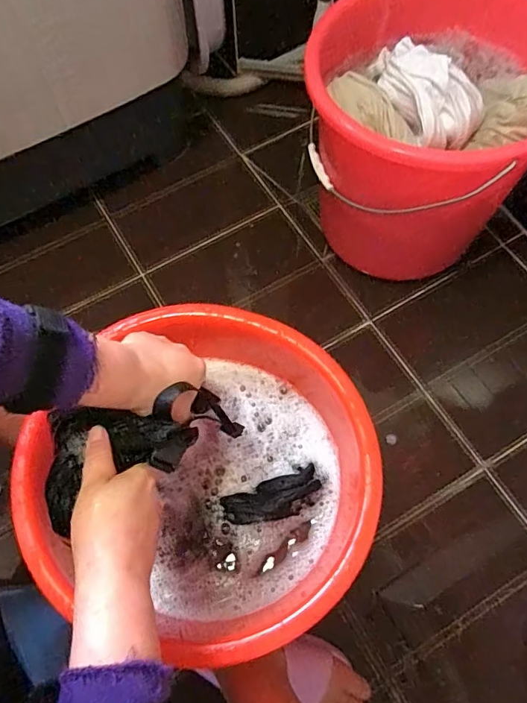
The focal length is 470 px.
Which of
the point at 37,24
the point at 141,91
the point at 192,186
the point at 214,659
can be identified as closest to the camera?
the point at 214,659

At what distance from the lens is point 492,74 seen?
72.9 cm

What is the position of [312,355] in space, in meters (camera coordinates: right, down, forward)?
(0.050, 0.006, 0.486)

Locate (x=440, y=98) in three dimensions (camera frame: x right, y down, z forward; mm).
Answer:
(219, -311, 616)

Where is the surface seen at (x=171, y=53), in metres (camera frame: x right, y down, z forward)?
(-0.150, -0.475, 0.791)

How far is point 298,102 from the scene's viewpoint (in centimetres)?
108.7

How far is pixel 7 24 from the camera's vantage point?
59.8 cm

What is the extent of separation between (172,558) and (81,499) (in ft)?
0.67

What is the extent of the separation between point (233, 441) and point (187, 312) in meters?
0.16

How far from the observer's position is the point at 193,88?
3.321 feet

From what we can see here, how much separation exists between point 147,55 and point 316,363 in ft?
1.92

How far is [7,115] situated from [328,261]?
0.55 m

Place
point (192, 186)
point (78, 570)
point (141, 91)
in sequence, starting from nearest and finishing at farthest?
point (78, 570), point (141, 91), point (192, 186)

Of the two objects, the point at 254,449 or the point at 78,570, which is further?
the point at 254,449

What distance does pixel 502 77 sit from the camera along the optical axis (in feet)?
2.38

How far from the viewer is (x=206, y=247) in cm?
90.3

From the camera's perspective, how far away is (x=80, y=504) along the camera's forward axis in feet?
1.10

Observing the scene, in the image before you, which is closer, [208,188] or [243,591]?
[243,591]

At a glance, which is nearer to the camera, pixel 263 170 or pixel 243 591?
pixel 243 591

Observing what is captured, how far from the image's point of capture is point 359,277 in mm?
873

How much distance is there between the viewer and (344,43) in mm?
704

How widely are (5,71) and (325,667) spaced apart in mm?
896

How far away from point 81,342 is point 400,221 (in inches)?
25.50
